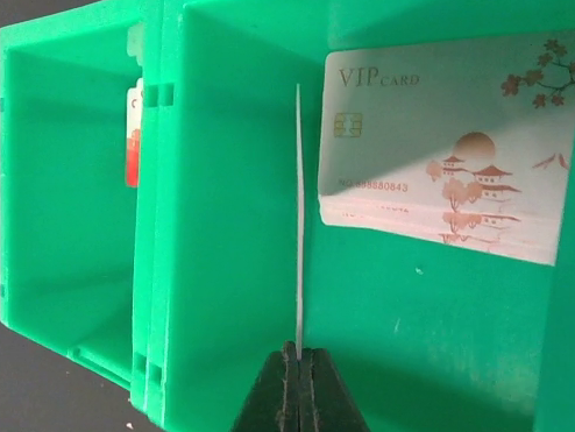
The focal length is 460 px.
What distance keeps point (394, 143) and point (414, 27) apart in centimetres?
3.9

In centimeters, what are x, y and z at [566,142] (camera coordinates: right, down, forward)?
(7.8, -2.1, 12.7)

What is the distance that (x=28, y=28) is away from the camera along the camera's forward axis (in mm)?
190

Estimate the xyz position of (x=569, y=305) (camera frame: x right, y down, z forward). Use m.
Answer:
(0.049, 0.016, 0.079)

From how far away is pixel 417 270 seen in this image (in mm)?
170

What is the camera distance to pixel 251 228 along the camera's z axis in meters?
0.16

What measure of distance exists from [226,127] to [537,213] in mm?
98

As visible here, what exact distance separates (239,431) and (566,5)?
118mm

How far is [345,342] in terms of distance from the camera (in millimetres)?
191

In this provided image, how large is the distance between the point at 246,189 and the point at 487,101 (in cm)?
8.2

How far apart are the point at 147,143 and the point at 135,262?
1.54 inches

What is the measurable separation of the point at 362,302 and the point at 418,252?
0.105ft

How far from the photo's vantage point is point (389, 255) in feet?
0.58

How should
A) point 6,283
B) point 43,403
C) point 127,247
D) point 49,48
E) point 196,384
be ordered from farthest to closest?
point 43,403, point 127,247, point 6,283, point 49,48, point 196,384

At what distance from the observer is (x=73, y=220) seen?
0.782 feet

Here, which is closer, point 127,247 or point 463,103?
point 463,103

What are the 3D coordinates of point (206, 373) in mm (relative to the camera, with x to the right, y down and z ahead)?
(-28, 54, 155)

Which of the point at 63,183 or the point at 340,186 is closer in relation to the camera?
the point at 340,186

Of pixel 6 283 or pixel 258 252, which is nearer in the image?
pixel 258 252

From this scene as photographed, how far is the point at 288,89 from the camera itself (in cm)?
16.8

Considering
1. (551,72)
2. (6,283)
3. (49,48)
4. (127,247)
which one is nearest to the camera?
(551,72)

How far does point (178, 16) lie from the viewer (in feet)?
0.43

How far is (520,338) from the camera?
0.495 feet
